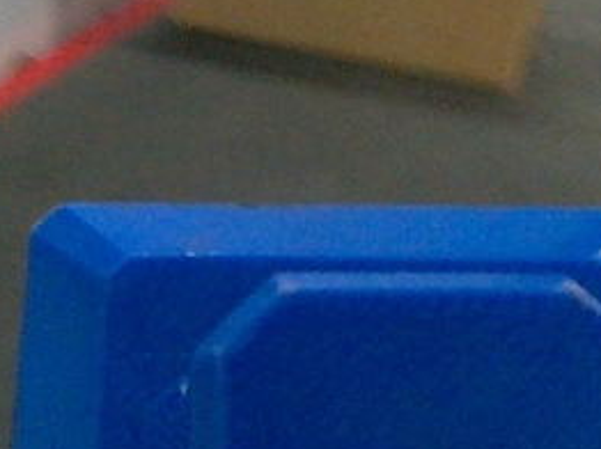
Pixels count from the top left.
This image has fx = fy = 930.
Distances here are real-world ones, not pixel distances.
The straight-line distance between the spot at pixel (111, 211) and the spot at pixel (599, 335) is 3.6 cm.
Comparing the spot at pixel (44, 28) with the spot at pixel (503, 445), the object at greater depth is the spot at pixel (44, 28).
distance from the spot at pixel (49, 431) to the spot at pixel (354, 188) is roughly 79.8 cm
The image puts the spot at pixel (361, 349) at a depth of 6.4 cm.
Measured from the camera, the spot at pixel (49, 431) is 6.4 cm away.
The spot at pixel (111, 211) sits 7.0 cm from the camera.
In this image, the depth of the spot at pixel (354, 188) is roughly 85.8 cm.
In this image, the depth of the spot at pixel (599, 335) is roughly 6.7 cm.
